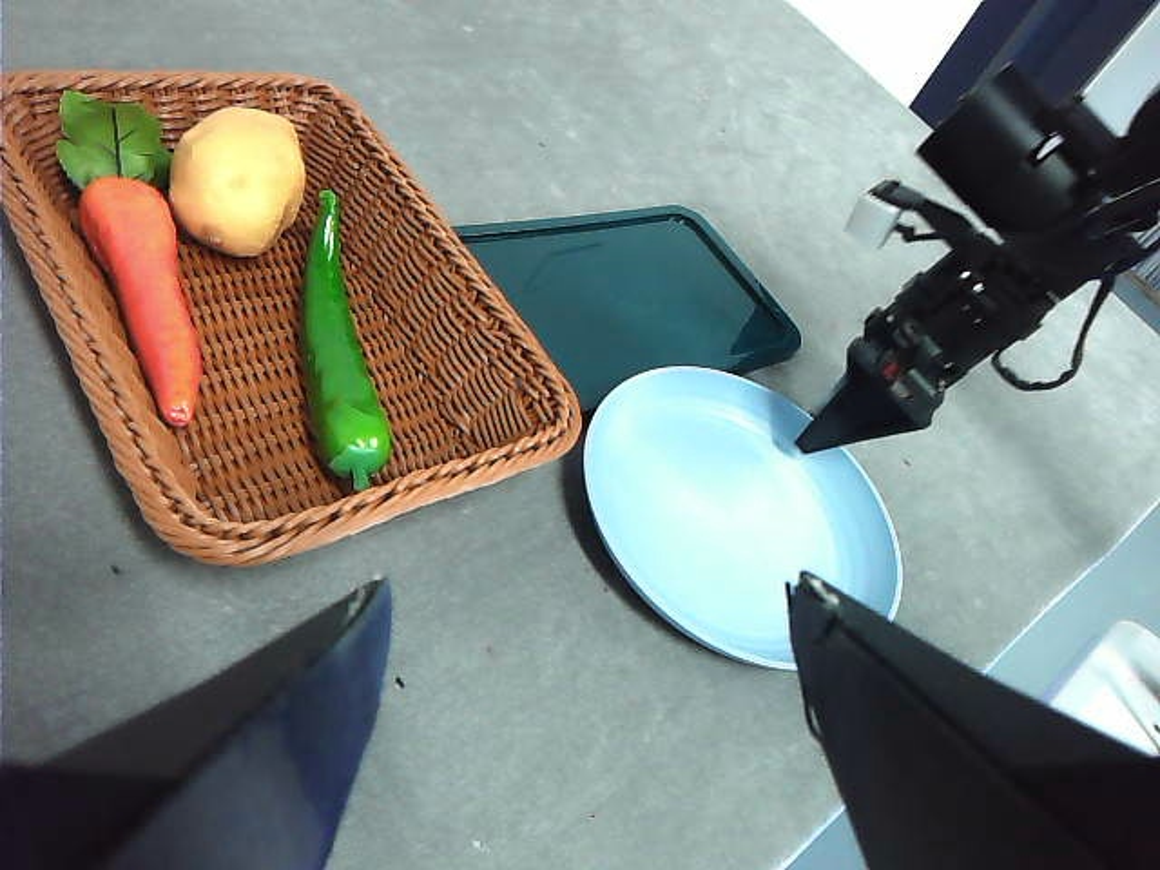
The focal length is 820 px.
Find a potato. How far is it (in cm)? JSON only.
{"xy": [238, 176], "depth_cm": 41.0}
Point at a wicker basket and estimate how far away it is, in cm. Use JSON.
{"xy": [528, 437], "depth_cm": 37.7}
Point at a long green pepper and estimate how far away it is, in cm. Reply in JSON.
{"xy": [339, 347], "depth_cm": 39.7}
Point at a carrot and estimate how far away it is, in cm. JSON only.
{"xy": [136, 292], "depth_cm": 37.2}
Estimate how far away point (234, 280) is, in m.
0.44
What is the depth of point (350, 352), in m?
0.40
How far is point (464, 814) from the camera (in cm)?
32.8
